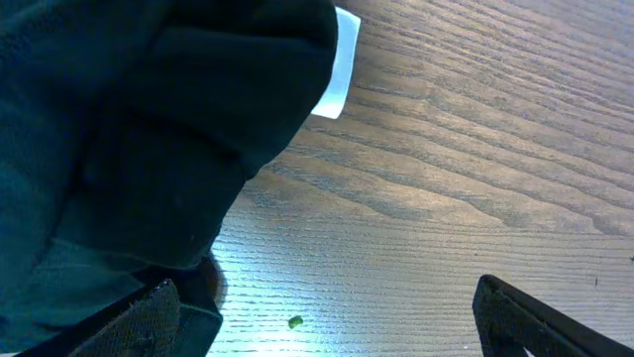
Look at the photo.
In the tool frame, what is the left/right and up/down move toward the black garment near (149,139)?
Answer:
Left 64 mm / up 32 mm
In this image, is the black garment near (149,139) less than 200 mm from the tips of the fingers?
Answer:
Yes
